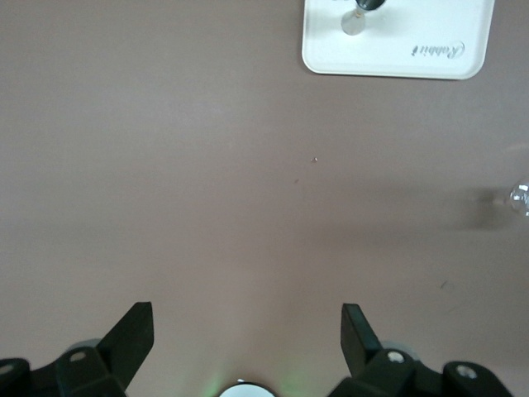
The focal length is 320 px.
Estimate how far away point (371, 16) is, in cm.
54.3
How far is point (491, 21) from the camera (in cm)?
53.3
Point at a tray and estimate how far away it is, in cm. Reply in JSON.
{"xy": [430, 58], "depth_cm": 55.0}
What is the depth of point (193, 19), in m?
0.561
